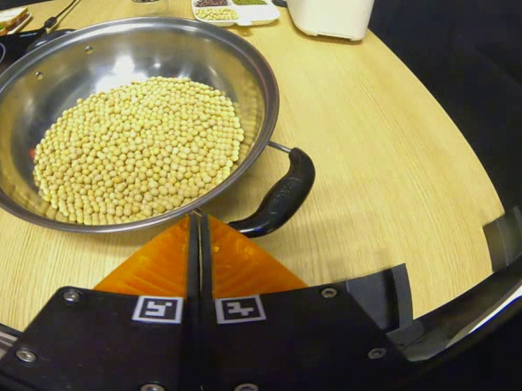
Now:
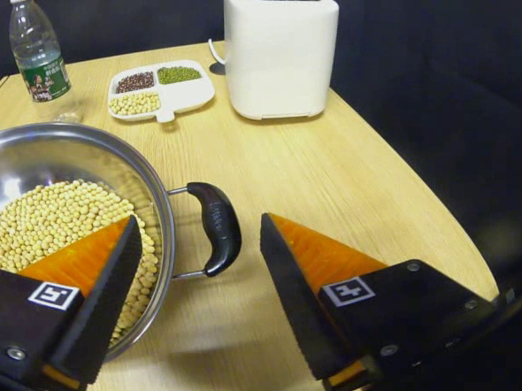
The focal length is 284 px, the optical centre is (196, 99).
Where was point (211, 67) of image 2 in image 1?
[273, 0]
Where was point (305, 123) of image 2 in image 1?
[349, 45]
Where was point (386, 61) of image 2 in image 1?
[416, 27]
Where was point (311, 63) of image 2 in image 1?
[358, 0]
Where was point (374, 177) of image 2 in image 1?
[396, 84]
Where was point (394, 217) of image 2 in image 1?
[410, 109]
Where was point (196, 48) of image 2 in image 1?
out of view
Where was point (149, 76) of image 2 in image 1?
out of view
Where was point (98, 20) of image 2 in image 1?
out of view
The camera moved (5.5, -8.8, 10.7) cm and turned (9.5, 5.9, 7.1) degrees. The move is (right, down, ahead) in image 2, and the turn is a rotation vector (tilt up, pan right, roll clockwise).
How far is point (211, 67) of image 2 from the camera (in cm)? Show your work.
Match in image 1: (273, 0)
Lens distortion: too large to triangulate
Depth ≈ 48.7 cm
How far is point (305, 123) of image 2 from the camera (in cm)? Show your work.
Match in image 1: (349, 45)
Lens distortion: too large to triangulate
Depth ≈ 32.9 cm
